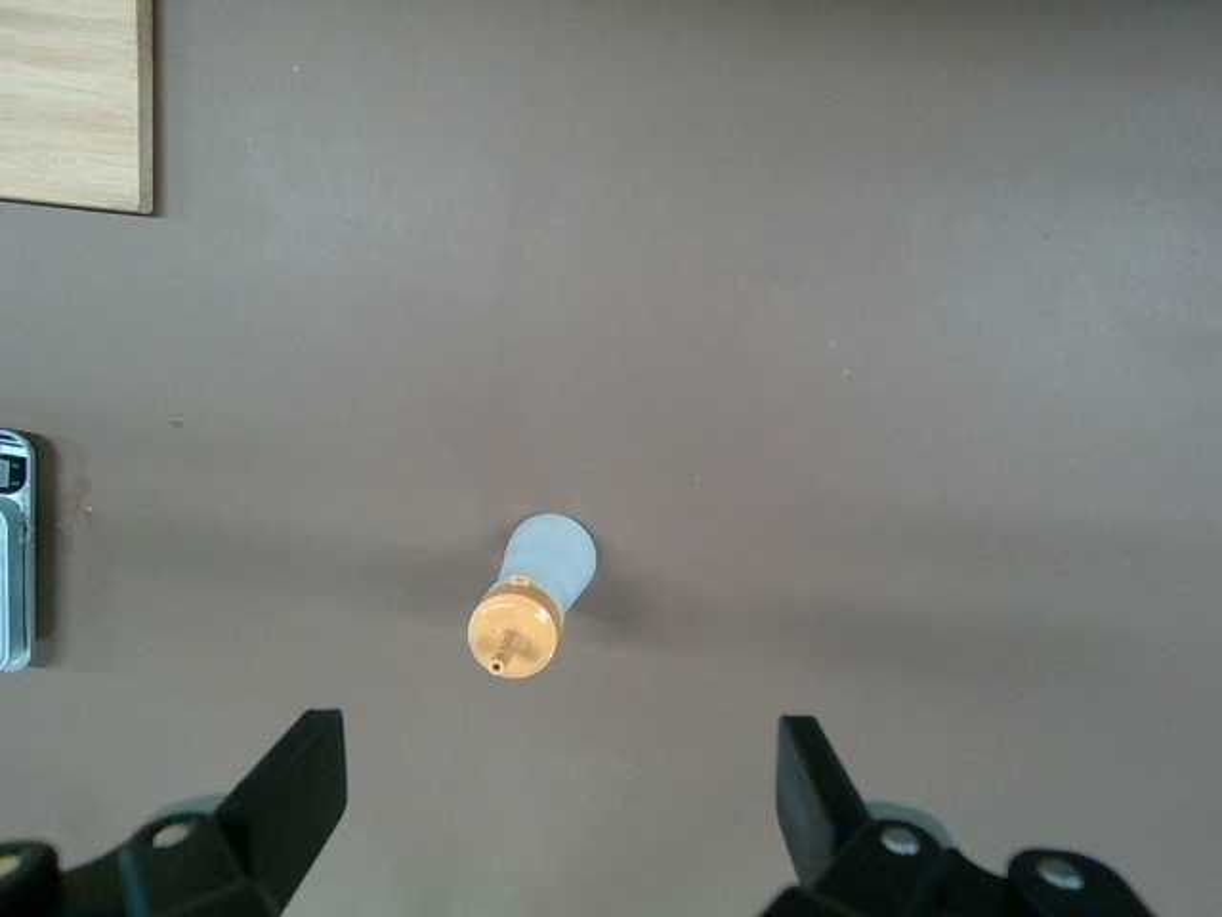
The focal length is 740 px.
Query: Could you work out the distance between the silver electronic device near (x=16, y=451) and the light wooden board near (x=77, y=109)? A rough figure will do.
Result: approximately 0.26 m
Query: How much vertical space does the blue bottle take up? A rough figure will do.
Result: approximately 0.18 m
